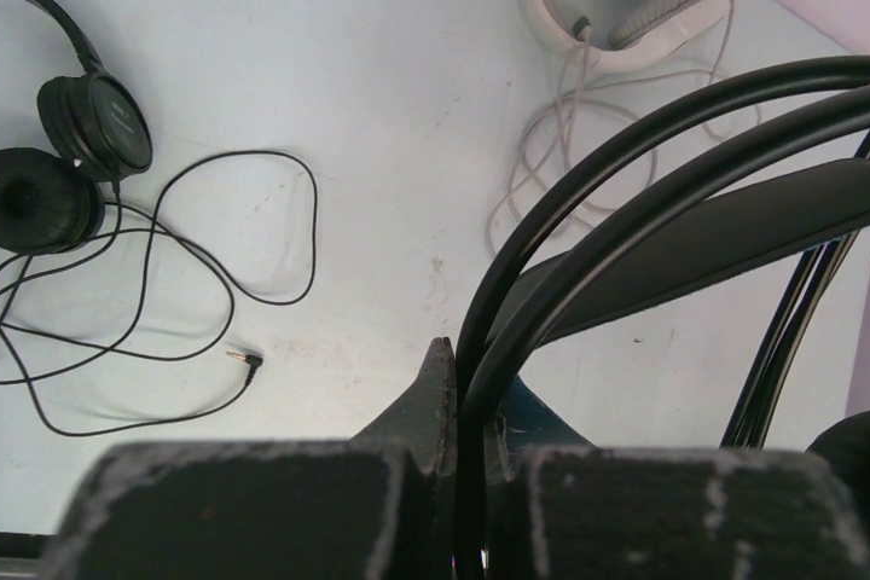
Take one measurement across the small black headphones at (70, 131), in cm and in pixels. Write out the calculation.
Real size ≈ 14.0 cm
Endpoints: (29, 253), (97, 56)
Apparent size = sqrt((97 - 29)^2 + (253 - 56)^2) = 208 px
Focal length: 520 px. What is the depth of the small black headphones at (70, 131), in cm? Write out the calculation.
Distance = focal length * real size / apparent size = 520 * 14.0 / 208 = 35.0 cm
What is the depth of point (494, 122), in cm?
49.4
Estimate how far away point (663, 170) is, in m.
0.571
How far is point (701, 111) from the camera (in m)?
0.098
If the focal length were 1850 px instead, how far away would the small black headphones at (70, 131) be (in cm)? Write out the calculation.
Distance = focal length * real size / apparent size = 1850 * 14.0 / 208 = 124.5 cm
